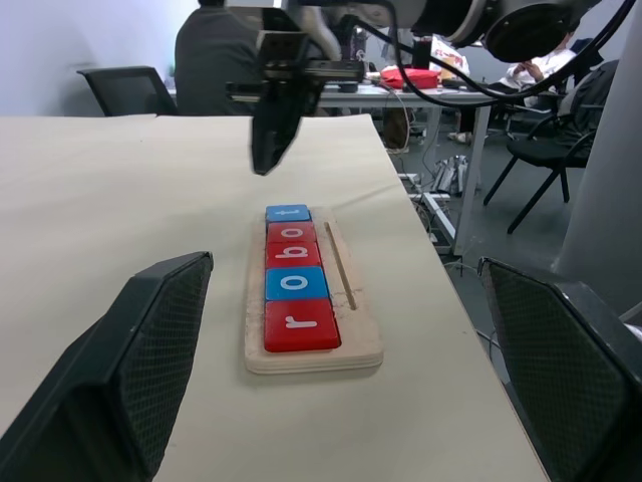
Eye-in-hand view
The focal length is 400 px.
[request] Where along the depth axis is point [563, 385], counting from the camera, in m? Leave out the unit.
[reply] 0.068
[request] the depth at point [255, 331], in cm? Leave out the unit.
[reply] 19.7
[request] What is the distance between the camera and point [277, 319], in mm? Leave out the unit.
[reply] 197
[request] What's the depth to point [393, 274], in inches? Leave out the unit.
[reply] 10.0
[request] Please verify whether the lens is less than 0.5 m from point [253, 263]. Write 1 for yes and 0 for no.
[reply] 1
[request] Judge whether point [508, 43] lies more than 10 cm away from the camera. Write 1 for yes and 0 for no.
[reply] 1
